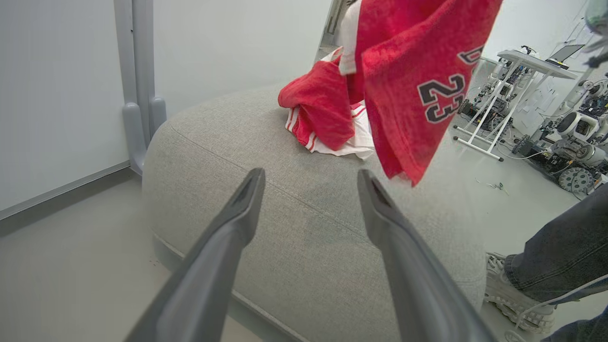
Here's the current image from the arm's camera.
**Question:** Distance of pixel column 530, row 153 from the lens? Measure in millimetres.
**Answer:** Approx. 2435mm.

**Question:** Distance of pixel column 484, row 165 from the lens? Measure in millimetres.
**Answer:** Approx. 2108mm.

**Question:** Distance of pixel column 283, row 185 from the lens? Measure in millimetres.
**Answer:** Approx. 320mm.

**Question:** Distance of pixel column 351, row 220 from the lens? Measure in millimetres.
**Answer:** Approx. 301mm.

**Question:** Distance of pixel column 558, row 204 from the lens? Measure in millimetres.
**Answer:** Approx. 1756mm.

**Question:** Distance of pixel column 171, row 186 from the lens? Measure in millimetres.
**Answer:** Approx. 368mm.

